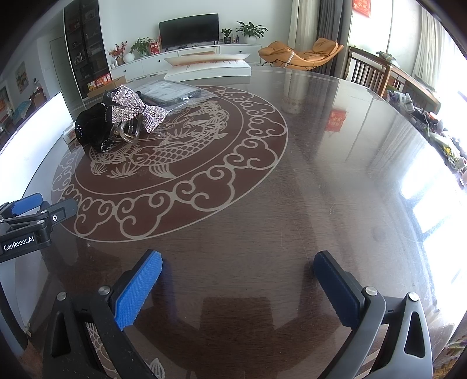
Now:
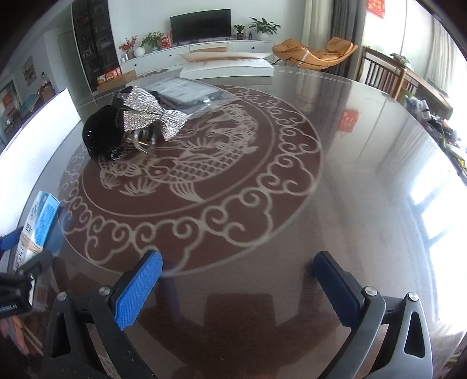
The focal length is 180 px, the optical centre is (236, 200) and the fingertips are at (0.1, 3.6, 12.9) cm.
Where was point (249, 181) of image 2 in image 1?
[217, 160]
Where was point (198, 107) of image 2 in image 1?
[178, 104]
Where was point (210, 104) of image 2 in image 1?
[188, 101]
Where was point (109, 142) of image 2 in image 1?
[99, 135]
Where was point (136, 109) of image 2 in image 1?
[122, 104]
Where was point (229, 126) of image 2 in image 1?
[204, 118]
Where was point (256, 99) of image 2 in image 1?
[231, 95]
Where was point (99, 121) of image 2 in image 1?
[90, 117]
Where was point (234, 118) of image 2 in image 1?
[209, 112]
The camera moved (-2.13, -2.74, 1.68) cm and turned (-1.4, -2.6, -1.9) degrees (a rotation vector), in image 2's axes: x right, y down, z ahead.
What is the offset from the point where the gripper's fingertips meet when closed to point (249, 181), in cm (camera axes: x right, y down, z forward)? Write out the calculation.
Same point in image 1: (217, 160)
Lens distortion: small
Without the rotation = (217, 160) rotated by (1.4, 2.6, 1.9) degrees = (227, 155)
Shift in y = 155 − 181 = -26 px
Pixels from centre = 155 − 200 = -45 px
Depth = (focal length × move down − pixels from centre × move ahead) ÷ shift = (180 × (-2.74) − (-45) × 1.68) ÷ (-26) = (-493.2 − (-75.6)) ÷ (-26) = -417.6 ÷ (-26) = 16.1 cm
Right of the camera = (x − centre x) × depth ÷ focal length = (249 − 236) × 16.1 ÷ 180 = 1.2 cm
Down from the camera = (y − centre y) × depth ÷ focal length = (181 − 200) × 16.1 ÷ 180 = -1.7 cm
Offset = (right, down, depth) − fingertips = (1.2, -1.7, 16.1) − (0.1, 3.6, 12.9) = (1.1, -5.3, 3.2) cm
If I closed now, would that point be between the fingertips? no
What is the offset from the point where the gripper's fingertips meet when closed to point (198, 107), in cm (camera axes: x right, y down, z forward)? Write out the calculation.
Same point in image 1: (178, 104)
Lens distortion: too large to triangulate
Depth by eye ≈ 21.6 cm
Right of the camera ≈ -5.0 cm
Down from the camera ≈ -12.5 cm
Offset = (right, down, depth) − fingertips = (-5.0, -12.5, 21.6) − (0.1, 3.6, 12.9) = (-5.1, -16.1, 8.7) cm
If I closed now, would that point be between the fingertips? no
